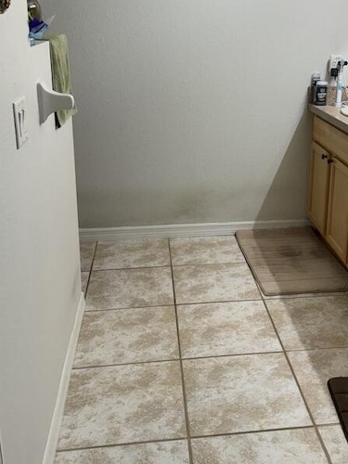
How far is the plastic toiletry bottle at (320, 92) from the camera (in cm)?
324.2
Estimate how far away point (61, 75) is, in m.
1.96
